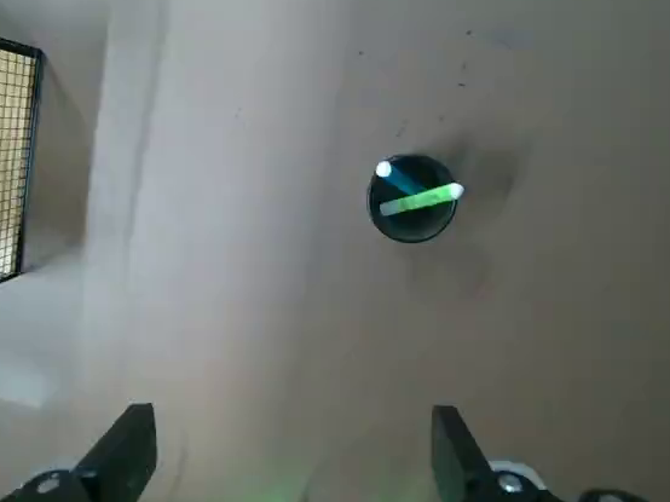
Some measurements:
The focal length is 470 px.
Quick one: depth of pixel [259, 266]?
It's about 60.0cm away.
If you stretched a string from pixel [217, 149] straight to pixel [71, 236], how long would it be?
~23.2cm
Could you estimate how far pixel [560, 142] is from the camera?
About 54.2cm from the camera.
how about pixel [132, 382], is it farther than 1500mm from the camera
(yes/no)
No
